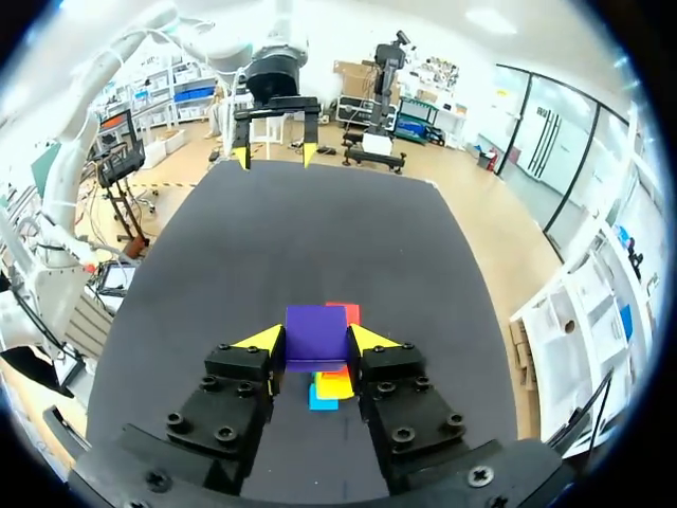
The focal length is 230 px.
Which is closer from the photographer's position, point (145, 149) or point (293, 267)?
point (293, 267)

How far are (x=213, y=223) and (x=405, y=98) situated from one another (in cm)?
387.1

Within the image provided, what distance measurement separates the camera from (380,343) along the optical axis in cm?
8.1

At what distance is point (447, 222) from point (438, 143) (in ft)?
13.132

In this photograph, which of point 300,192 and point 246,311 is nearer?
point 246,311

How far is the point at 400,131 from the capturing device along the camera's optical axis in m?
3.251

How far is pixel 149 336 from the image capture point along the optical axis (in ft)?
0.784

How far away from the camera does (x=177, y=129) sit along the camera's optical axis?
8.455 feet

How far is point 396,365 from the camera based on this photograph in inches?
2.57

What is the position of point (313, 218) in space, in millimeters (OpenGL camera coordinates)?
(-22, 58, -450)

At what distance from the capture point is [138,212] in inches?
59.10

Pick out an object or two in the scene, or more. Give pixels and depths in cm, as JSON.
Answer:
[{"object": "purple cube", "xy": [314, 332], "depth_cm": 9.7}]

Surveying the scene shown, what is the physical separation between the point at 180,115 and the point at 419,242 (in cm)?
487.5

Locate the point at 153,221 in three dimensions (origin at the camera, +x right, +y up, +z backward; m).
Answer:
(-1.424, 0.212, -1.461)

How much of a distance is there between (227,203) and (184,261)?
0.176m

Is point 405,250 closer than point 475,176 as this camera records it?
Yes

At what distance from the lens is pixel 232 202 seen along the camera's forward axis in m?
0.466

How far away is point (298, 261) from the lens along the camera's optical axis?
0.369m
